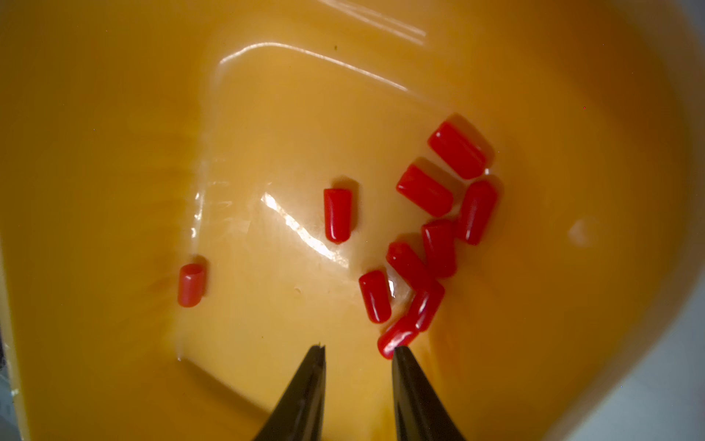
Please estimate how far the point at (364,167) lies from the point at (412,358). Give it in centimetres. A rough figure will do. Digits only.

7

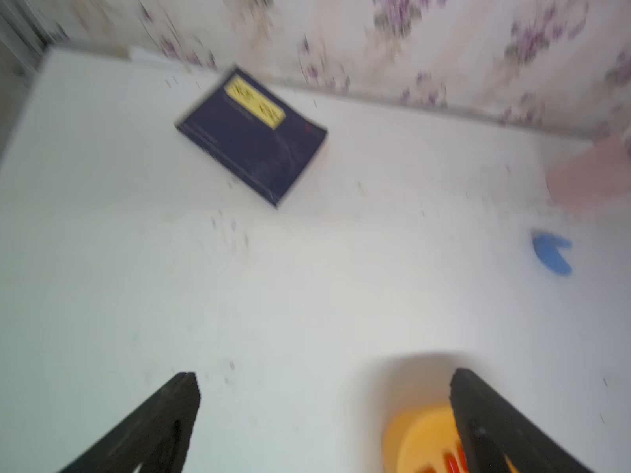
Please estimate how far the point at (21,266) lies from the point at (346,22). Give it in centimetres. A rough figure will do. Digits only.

48

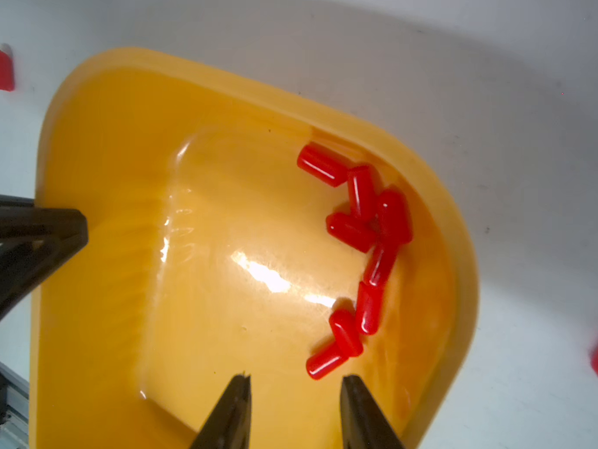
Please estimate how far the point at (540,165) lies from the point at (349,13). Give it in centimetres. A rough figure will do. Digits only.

10

